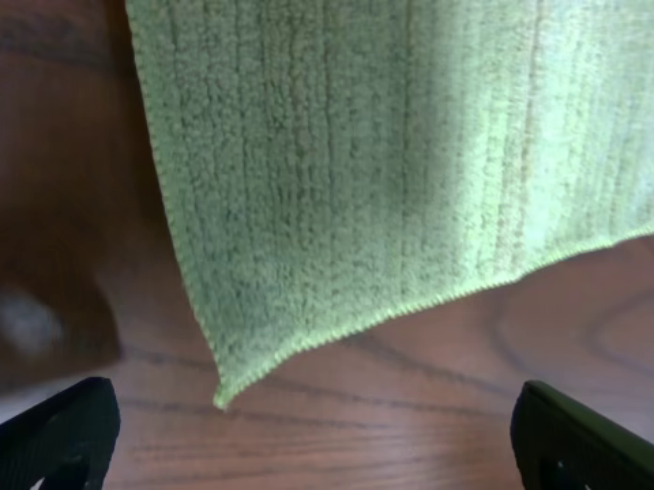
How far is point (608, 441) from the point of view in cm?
6.8

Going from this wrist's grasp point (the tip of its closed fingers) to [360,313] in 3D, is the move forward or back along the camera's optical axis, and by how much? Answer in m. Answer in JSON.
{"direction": "forward", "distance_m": 0.046}

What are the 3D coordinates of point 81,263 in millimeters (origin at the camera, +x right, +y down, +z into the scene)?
(-54, 4, 94)

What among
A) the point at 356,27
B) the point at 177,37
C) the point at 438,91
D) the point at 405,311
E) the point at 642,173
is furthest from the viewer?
the point at 642,173

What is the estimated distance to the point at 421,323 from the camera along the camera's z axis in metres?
0.163

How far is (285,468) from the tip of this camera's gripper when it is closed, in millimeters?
67

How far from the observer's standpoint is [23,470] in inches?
2.55

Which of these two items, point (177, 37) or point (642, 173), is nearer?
point (177, 37)

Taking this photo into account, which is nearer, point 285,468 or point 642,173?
point 285,468

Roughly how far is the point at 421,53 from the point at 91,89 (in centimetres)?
8.7

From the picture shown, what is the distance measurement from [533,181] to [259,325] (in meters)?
0.118

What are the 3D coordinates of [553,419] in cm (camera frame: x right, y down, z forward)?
(4.1, 3.2, 8.1)

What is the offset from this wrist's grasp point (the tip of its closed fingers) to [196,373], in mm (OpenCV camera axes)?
(-31, 1, 22)

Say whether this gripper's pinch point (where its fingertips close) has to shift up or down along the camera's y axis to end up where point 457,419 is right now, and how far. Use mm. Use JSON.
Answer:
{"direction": "down", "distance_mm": 43}

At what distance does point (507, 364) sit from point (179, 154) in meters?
0.175

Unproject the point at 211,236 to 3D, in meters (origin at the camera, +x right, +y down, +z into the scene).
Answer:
(-0.028, -0.002, 0.108)

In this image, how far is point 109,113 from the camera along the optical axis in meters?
0.088

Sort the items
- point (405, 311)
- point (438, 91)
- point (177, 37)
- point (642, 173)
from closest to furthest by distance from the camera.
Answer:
point (177, 37) → point (438, 91) → point (405, 311) → point (642, 173)

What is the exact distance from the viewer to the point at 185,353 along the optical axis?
114 mm

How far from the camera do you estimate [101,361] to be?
0.336ft

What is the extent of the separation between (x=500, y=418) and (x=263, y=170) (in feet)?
0.586

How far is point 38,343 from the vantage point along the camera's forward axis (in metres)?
0.094

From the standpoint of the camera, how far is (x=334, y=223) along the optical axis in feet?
0.412

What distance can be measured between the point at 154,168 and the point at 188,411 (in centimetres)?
6.7

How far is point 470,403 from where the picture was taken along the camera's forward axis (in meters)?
0.198

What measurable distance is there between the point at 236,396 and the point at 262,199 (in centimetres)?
5.8

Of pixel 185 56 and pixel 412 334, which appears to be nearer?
pixel 185 56
